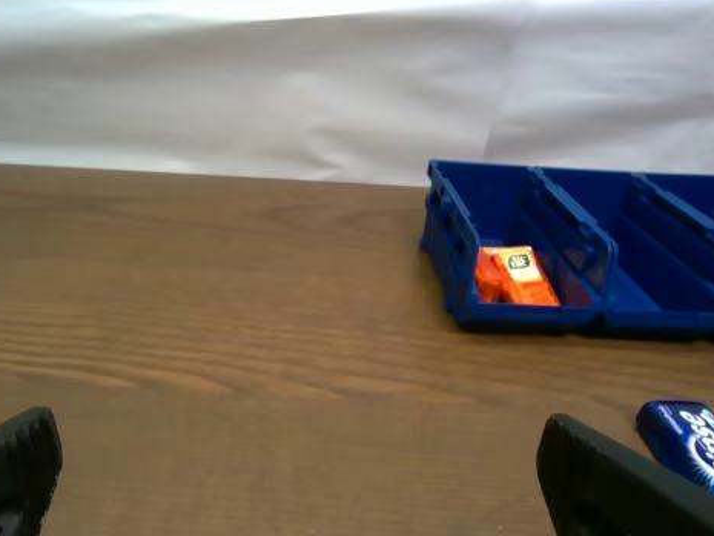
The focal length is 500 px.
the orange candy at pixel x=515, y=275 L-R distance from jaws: right: 16.1 centimetres
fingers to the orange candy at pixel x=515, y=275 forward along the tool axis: 28.6 centimetres
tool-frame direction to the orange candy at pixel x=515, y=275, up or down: down
